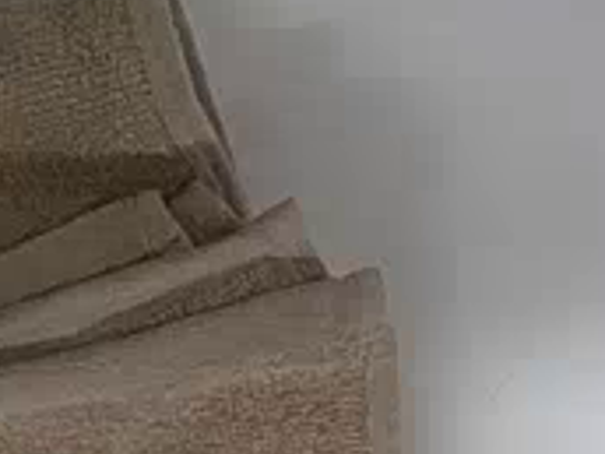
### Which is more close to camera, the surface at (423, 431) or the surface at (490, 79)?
surface at (490, 79)

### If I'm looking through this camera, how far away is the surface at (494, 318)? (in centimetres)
24.8

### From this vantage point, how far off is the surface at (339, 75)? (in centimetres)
22.0

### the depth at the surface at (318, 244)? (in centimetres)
23.6

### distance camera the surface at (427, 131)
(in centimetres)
22.8

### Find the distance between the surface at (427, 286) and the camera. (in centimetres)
24.3

